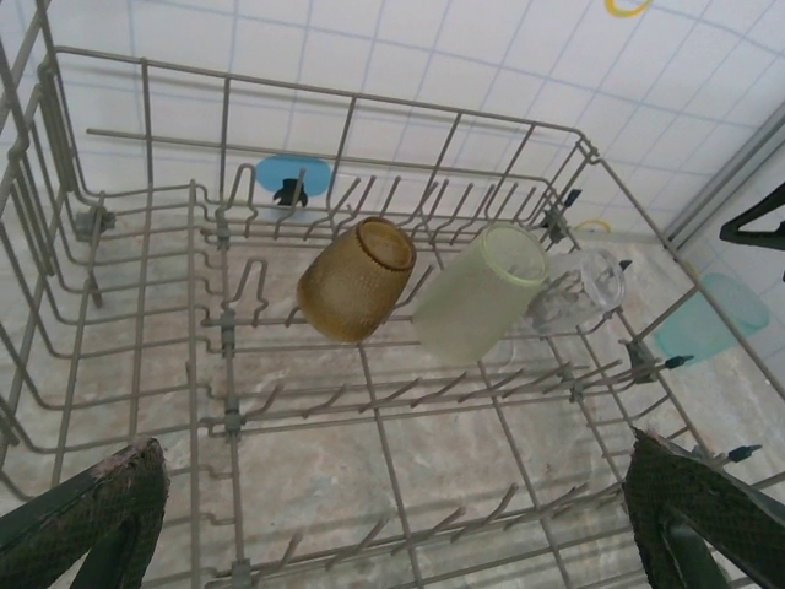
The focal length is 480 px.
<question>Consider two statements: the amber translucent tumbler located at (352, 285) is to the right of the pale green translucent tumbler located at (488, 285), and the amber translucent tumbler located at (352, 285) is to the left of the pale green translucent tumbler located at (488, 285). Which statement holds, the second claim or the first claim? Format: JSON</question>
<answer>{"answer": "the second claim"}</answer>
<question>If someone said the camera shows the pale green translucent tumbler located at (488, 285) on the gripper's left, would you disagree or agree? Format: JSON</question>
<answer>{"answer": "disagree"}</answer>
